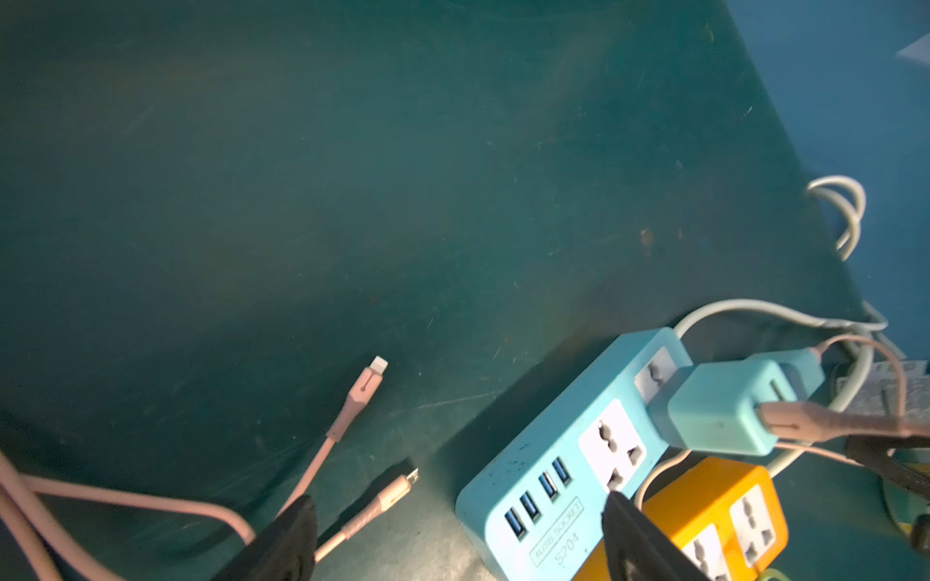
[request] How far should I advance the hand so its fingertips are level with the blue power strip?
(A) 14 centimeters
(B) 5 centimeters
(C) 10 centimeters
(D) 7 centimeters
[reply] (B) 5 centimeters
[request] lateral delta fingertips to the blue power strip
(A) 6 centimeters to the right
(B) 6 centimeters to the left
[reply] (A) 6 centimeters to the right
